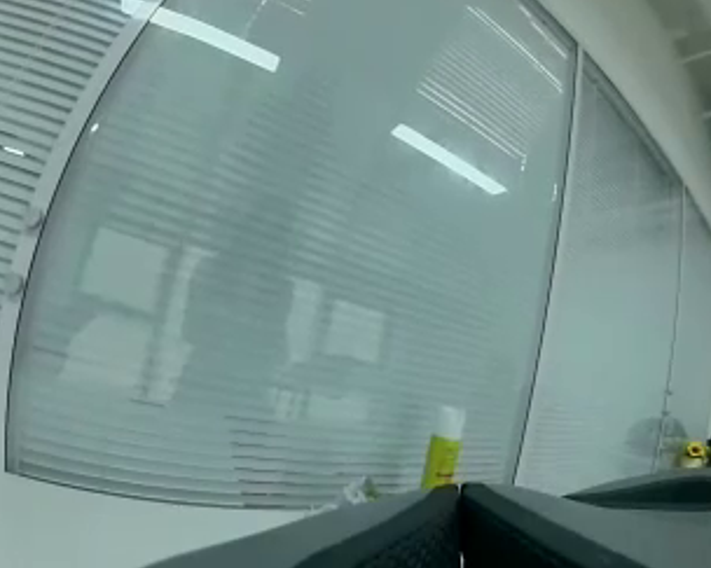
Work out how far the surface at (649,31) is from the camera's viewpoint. 141 centimetres.
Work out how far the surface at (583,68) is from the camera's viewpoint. 105 centimetres.
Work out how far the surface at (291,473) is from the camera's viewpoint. 61 centimetres.
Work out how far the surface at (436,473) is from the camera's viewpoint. 58 centimetres.
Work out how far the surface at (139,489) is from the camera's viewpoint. 51 centimetres.
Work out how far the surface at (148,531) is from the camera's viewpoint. 42 centimetres.
